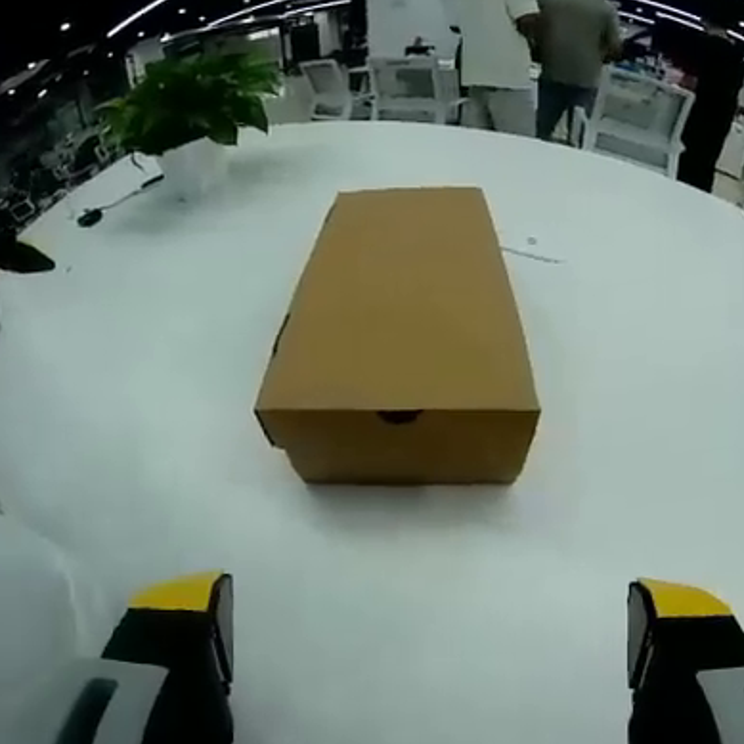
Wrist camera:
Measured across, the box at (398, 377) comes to 6 inches.
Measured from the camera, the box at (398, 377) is 9 inches away.
